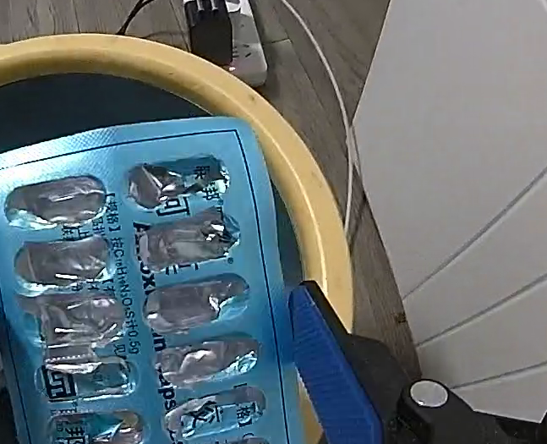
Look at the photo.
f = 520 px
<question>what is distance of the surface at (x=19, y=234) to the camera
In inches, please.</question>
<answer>Depth: 4.0in.</answer>
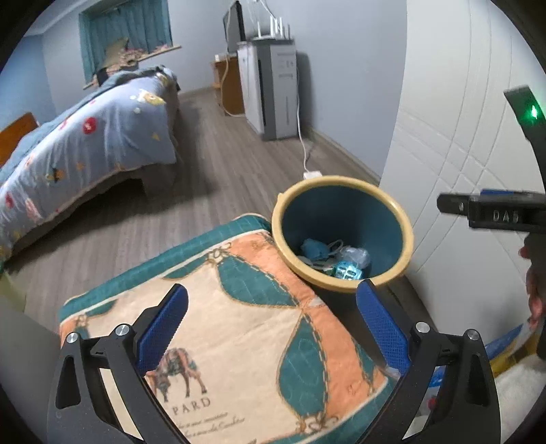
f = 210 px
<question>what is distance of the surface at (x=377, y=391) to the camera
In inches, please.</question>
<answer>Depth: 7.0in.</answer>
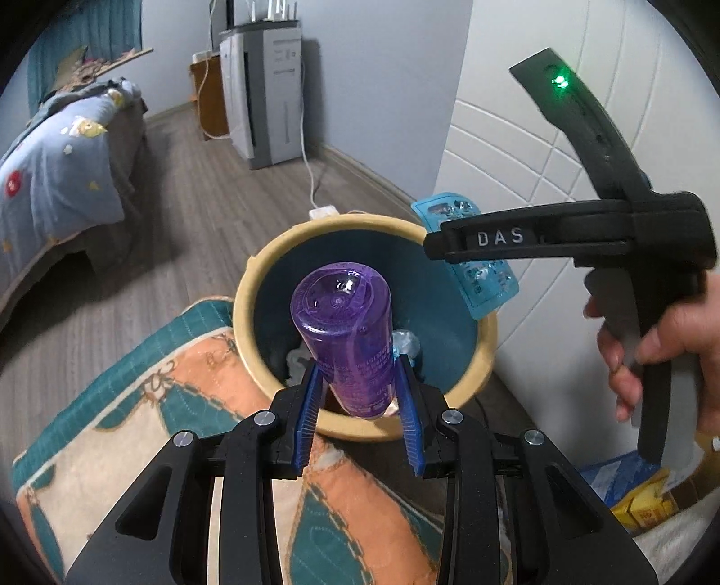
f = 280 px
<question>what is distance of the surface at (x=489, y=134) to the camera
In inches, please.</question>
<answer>Depth: 11.9in.</answer>
